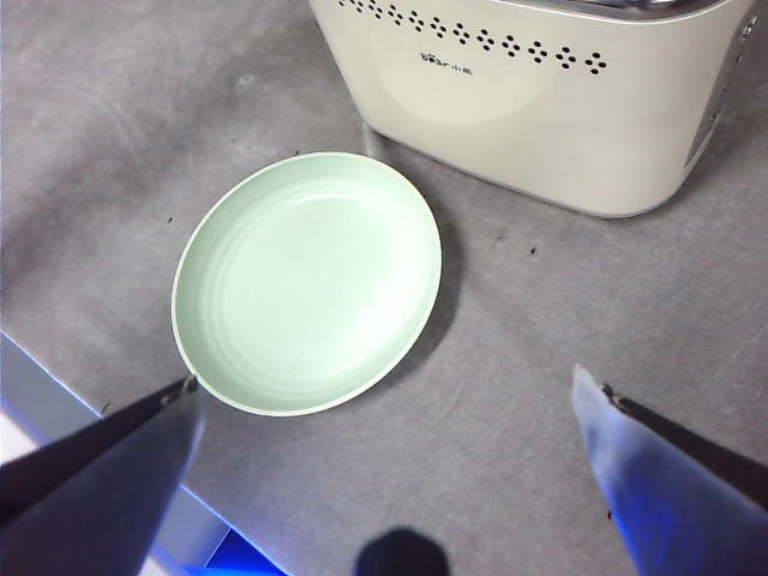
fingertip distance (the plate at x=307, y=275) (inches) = 10.6
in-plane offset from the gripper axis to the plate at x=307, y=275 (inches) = left 2.4 / down 2.5
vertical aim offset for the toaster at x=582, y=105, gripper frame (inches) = up 2.3
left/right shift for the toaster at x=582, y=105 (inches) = right 3.7
